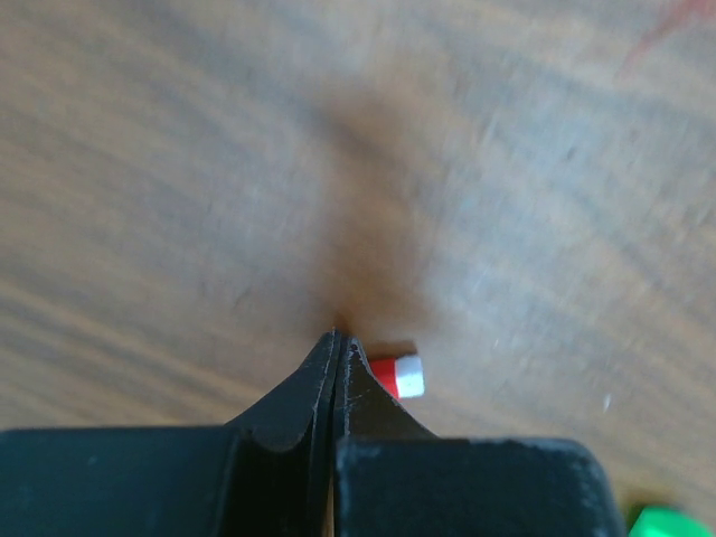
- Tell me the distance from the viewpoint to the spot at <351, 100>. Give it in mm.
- 126 mm
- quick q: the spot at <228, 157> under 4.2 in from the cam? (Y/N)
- N
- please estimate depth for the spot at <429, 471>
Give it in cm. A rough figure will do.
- 3 cm
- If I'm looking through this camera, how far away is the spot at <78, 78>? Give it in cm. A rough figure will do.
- 13 cm
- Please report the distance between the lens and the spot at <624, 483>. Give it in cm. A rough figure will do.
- 17 cm
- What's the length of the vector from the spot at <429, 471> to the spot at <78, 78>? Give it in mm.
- 150 mm
